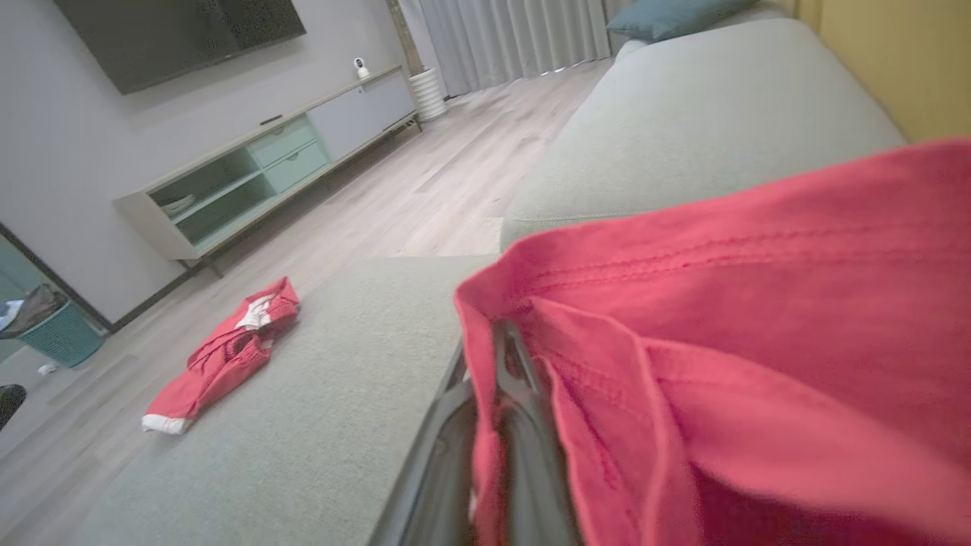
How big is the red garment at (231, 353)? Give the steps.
True size ≈ 23.1 cm
Edge pixels: (156, 429), (294, 292)
Apparent size = √((294 − 156)² + (429 − 292)²) = 194 px
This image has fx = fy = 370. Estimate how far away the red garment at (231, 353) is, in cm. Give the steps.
Depth = focal length × true size / apparent size = 370 × 23.1 / 194 = 44.1 cm
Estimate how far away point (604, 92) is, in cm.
92.1
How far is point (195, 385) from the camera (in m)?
0.42
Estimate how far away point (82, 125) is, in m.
1.61
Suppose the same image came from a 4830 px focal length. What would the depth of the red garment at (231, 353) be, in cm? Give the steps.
Depth = focal length × true size / apparent size = 4830 × 23.1 / 194 = 575.1 cm
